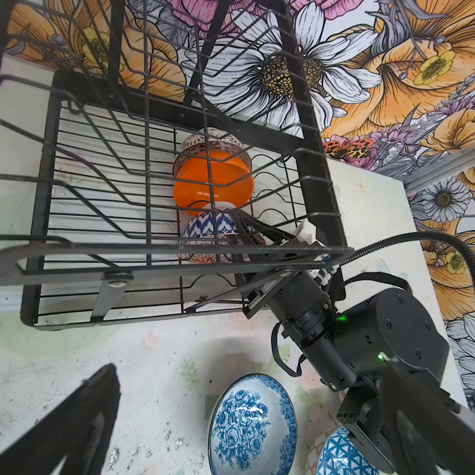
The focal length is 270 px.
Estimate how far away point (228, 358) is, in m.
0.376
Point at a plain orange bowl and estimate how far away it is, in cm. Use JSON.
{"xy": [190, 193], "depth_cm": 36.9}
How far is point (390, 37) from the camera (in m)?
0.409
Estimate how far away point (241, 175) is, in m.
0.359
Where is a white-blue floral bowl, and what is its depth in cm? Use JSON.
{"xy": [254, 428], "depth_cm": 35.3}
